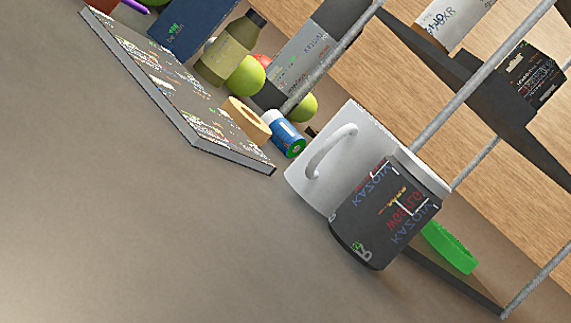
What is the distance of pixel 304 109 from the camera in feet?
3.920

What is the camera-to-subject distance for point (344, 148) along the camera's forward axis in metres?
0.776

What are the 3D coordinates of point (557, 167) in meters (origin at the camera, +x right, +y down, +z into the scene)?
(0.378, 0.009, 0.991)

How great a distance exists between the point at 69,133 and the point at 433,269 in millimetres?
668

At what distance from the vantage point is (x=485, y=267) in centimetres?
156.4

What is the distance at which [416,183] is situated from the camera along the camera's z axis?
715 mm

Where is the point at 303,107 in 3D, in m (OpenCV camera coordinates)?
(0.030, -0.090, 1.193)

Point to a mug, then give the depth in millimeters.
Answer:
(340,158), 777 millimeters

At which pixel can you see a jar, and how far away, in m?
[388, 209], 0.718 m

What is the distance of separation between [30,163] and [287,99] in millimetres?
725

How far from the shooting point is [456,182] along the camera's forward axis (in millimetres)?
1297

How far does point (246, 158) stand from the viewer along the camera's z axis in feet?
2.316

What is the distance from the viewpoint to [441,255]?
109.7cm

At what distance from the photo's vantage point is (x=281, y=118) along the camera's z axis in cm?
92.2
